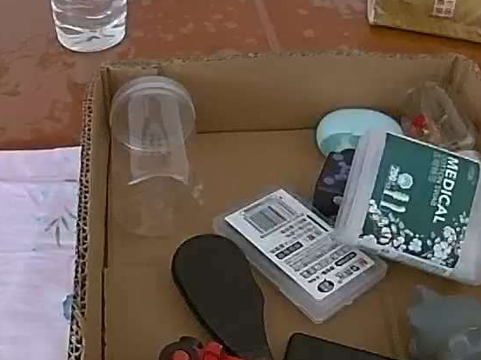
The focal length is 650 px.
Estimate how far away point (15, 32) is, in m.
0.558
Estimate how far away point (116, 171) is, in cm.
37.1
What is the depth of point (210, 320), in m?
0.320
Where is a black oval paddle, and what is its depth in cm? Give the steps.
Position in the image: (226, 288)
Opposite edges: (200, 325), (261, 290)
Size in pixels = √((261 − 200)² + (325 − 290)²) = 70 px
Real size ≈ 3.7 cm
Depth = focal length × real size ÷ size in pixels = 650 × 3.7 ÷ 70 = 34.4 cm
